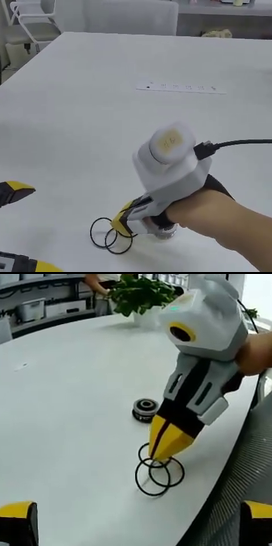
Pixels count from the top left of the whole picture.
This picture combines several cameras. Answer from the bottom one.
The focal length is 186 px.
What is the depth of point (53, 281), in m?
1.706
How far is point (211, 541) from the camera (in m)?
0.156
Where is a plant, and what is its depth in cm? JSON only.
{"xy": [142, 294], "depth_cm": 73.9}
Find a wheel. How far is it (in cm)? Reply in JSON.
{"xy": [147, 408], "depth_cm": 29.0}
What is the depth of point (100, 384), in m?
0.382
